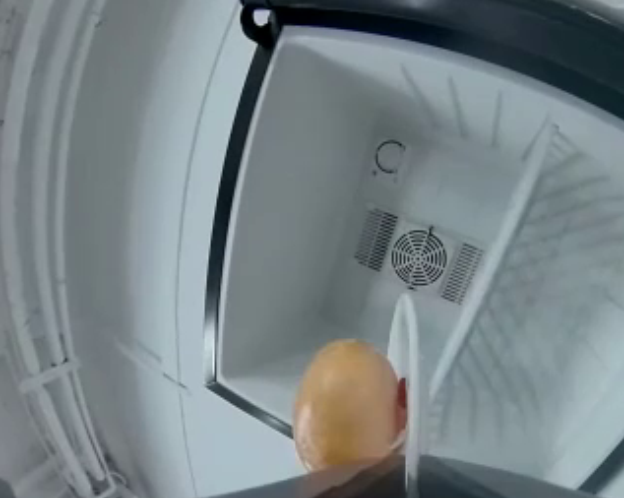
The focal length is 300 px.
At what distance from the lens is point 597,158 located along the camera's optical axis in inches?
7.10

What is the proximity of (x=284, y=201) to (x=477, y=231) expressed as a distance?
9.95 inches

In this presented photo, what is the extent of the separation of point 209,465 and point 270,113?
2095mm

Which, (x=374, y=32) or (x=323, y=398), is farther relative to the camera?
(x=374, y=32)

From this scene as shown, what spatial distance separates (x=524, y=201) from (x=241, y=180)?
24.7 cm

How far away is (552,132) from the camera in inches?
7.17

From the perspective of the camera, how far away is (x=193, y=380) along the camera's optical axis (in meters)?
1.504

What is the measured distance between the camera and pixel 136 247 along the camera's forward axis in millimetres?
1547

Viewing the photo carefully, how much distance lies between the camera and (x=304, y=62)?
0.273 m

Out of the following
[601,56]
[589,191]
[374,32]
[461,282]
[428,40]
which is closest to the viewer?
[601,56]

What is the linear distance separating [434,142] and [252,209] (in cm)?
25.5

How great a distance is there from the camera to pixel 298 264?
413mm

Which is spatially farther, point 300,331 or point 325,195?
point 300,331

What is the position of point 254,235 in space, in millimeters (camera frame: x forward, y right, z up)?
(326, -59, 15)

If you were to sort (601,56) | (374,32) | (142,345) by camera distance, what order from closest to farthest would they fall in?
1. (601,56)
2. (374,32)
3. (142,345)

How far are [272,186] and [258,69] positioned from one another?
0.110 meters

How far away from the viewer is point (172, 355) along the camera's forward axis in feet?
5.112

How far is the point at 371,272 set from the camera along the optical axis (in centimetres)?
45.5

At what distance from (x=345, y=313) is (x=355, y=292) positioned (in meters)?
0.043

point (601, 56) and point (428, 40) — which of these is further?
point (428, 40)

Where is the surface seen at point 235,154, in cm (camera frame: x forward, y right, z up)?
(28.8, -7.2, 8.7)

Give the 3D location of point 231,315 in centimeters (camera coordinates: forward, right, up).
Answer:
(33.5, -9.0, -7.1)

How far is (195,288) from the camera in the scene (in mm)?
1353
